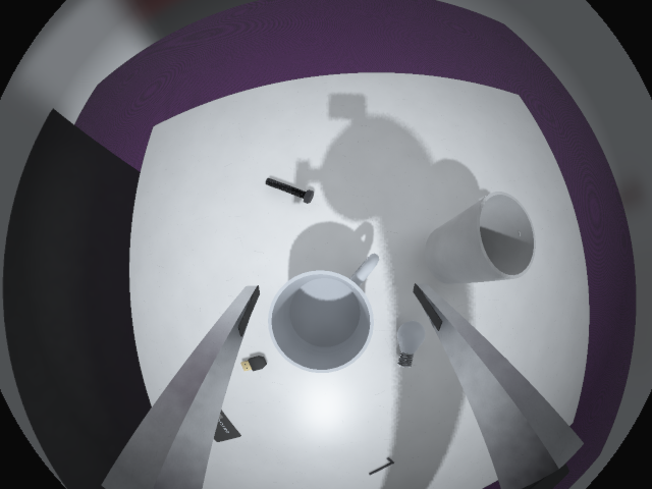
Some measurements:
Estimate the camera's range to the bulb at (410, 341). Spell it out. twenty-one centimetres
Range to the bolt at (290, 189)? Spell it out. twenty-six centimetres
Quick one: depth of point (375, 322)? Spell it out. twenty-four centimetres
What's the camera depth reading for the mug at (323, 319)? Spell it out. twenty-four centimetres
